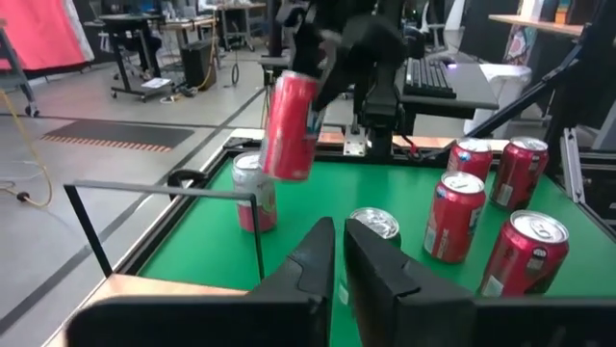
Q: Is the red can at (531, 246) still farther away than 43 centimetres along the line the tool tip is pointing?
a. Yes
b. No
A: b.
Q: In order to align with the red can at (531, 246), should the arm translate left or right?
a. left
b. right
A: b.
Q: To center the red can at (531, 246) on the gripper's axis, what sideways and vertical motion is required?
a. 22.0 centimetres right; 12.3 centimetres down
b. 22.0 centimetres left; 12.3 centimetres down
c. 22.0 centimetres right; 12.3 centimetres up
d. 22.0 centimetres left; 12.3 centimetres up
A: a.
